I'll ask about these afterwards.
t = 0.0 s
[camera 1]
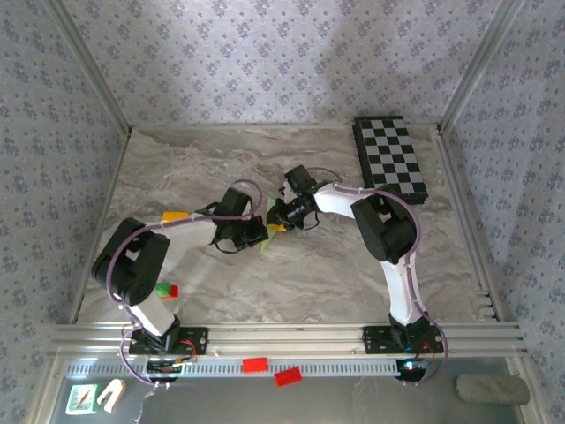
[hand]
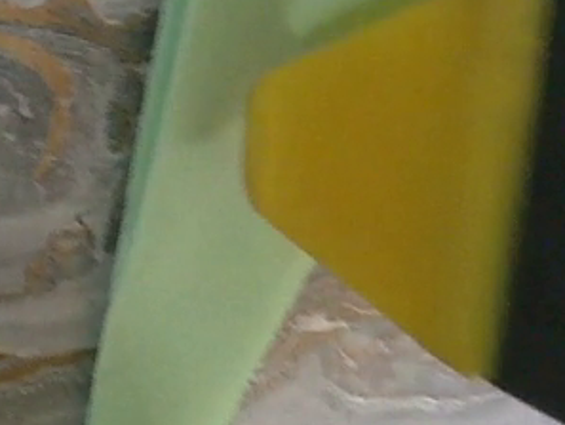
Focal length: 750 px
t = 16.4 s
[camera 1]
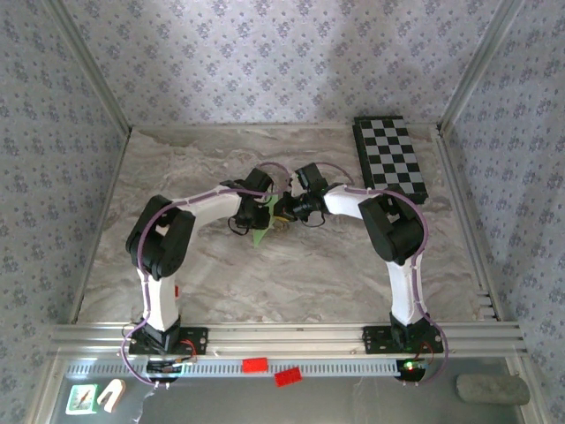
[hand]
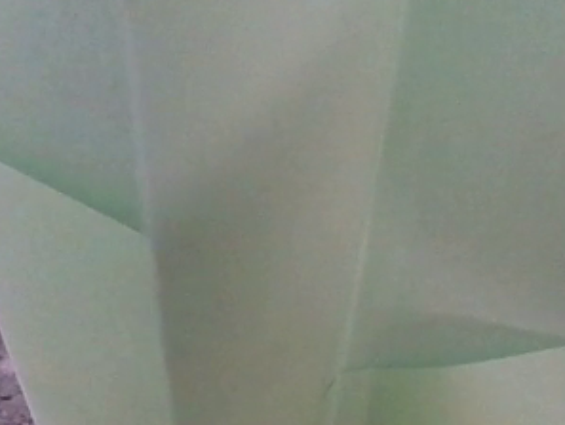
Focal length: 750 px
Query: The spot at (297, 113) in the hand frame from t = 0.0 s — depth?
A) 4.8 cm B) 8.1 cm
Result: B
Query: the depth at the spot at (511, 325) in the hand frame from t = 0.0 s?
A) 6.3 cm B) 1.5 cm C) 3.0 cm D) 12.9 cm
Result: A
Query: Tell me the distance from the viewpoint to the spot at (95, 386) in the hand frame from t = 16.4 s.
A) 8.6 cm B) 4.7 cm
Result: A
